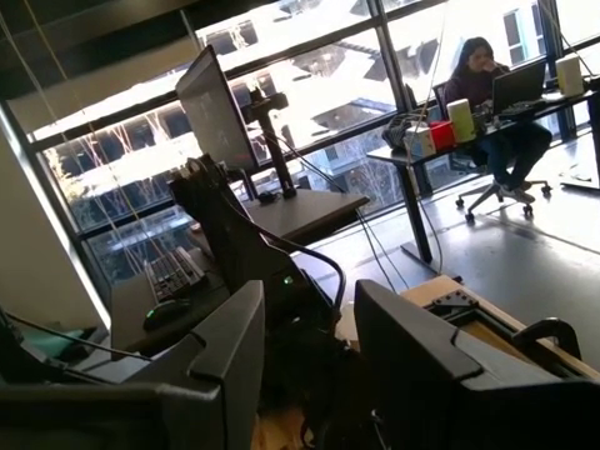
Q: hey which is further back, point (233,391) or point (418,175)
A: point (418,175)
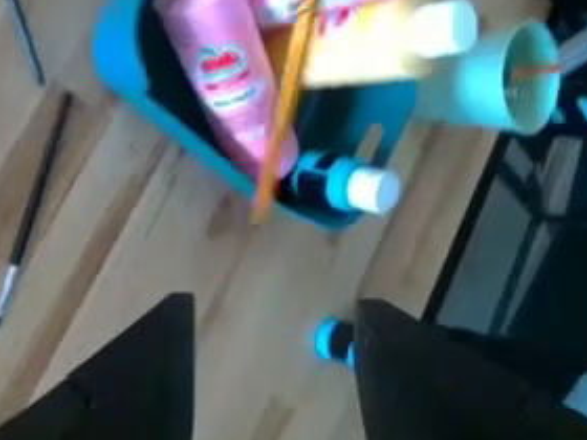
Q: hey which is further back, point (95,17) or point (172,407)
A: point (95,17)
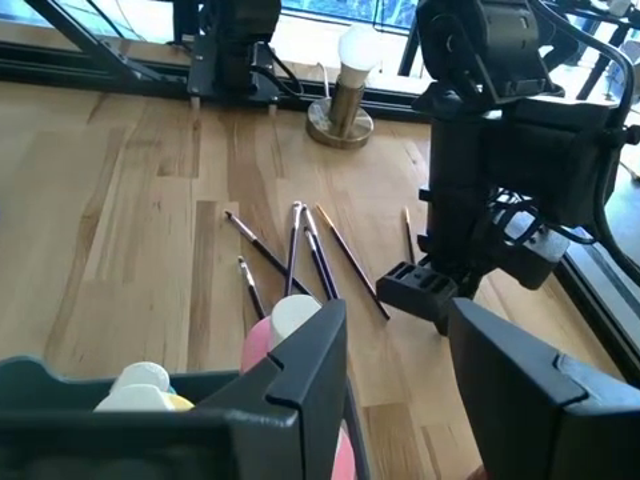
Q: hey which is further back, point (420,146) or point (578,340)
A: point (420,146)
